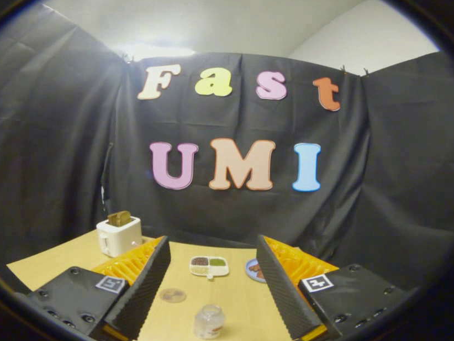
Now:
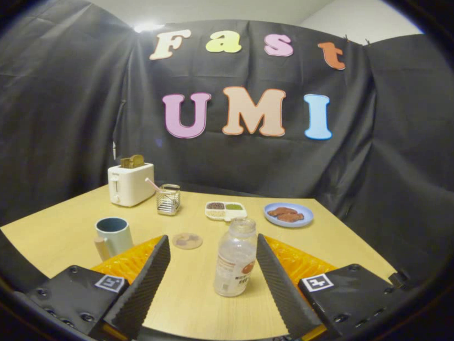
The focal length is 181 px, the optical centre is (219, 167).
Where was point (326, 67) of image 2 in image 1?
[319, 109]
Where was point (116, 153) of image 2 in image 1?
[104, 198]
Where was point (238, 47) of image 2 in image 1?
[228, 89]
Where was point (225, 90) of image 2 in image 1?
[212, 142]
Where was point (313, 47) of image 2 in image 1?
[308, 86]
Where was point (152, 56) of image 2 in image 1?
[140, 95]
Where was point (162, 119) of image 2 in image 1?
[149, 168]
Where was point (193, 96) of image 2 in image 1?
[180, 147]
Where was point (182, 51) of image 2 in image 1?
[171, 91]
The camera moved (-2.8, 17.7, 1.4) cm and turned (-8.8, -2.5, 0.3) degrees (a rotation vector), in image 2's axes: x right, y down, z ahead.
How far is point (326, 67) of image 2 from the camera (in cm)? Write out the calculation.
In image 1: (319, 109)
Lens distortion: too large to triangulate
Estimated depth ≈ 80.7 cm
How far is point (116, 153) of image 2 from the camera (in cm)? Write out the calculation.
In image 1: (104, 198)
Lens distortion: too large to triangulate
Estimated depth ≈ 106.7 cm
